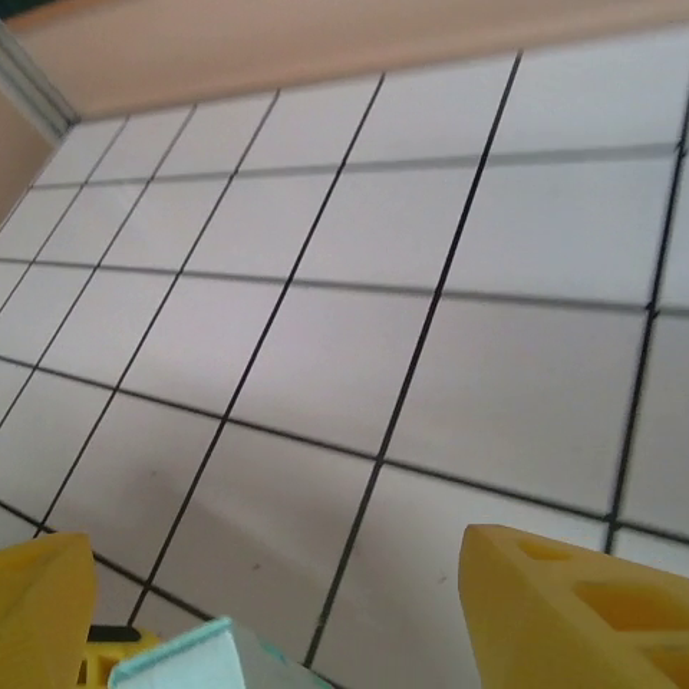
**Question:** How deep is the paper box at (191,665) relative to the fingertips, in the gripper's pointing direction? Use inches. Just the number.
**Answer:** 1.4

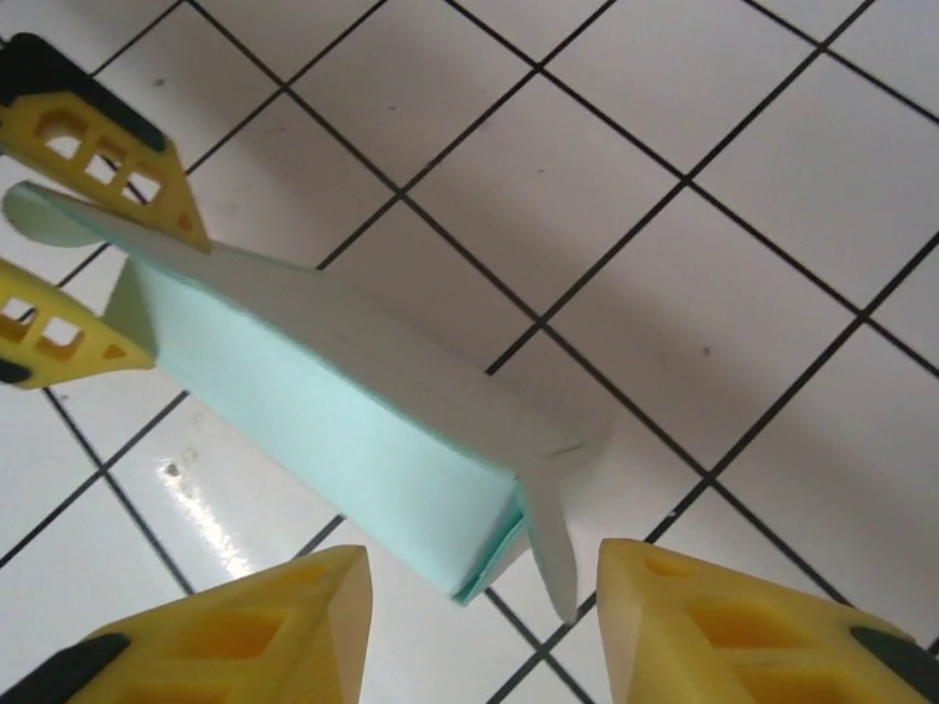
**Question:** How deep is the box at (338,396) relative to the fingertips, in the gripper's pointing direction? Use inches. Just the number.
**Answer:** 2.4

